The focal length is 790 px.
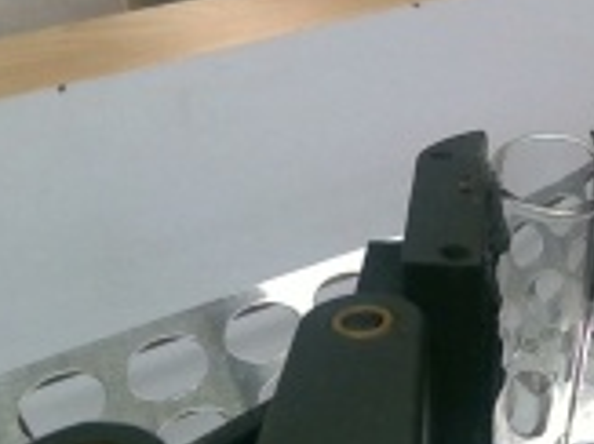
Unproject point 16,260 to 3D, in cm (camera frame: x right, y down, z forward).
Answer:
(-10.4, 1.4, 33.0)

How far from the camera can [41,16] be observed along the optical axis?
1869 mm

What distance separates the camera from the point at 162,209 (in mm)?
345

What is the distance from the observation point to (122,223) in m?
0.34

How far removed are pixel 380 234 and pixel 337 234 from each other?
0.058 feet

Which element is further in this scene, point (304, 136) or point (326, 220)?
point (304, 136)

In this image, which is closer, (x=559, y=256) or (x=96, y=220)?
(x=559, y=256)

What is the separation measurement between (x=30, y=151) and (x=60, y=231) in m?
0.06

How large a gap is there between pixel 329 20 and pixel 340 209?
0.19 metres

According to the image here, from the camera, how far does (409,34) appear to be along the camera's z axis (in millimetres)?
435

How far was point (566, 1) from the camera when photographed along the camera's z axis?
44.8 centimetres

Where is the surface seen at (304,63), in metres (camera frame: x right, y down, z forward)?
(0.005, -0.083, 0.420)

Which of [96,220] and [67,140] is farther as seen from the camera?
[67,140]

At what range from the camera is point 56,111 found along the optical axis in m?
0.40

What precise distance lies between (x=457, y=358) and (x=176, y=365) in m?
0.13

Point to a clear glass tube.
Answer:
(537, 300)

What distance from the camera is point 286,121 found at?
383 mm

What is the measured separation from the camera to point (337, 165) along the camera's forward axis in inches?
13.98
